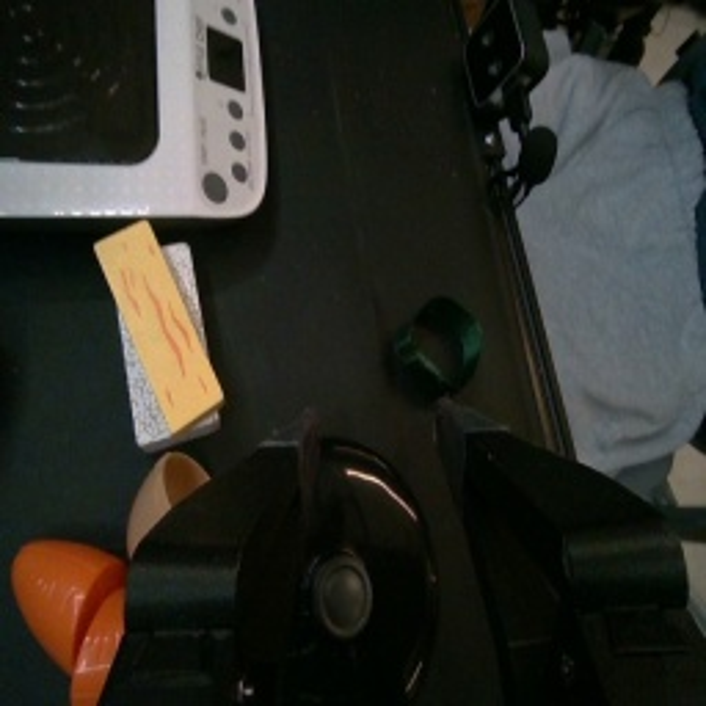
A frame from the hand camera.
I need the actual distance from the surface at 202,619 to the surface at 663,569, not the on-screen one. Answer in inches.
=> 2.9 inches
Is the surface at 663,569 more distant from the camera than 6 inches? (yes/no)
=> no
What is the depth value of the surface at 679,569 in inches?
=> 2.7 inches
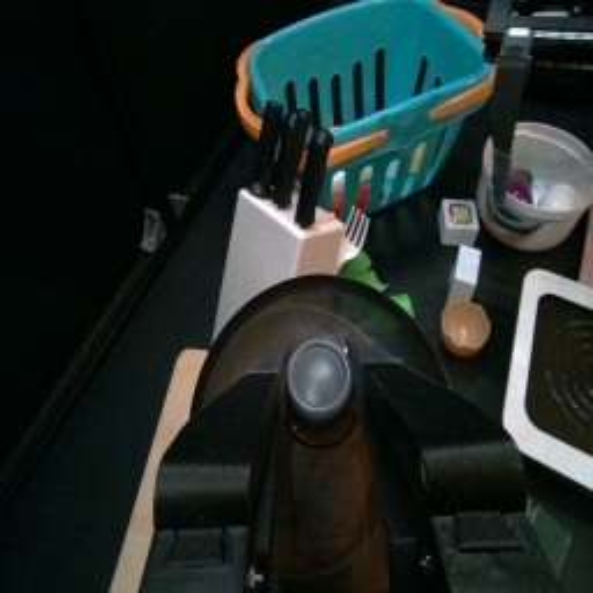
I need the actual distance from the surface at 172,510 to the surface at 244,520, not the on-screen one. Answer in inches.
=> 0.6 inches
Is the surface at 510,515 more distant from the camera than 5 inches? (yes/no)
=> no
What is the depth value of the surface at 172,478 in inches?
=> 2.8 inches
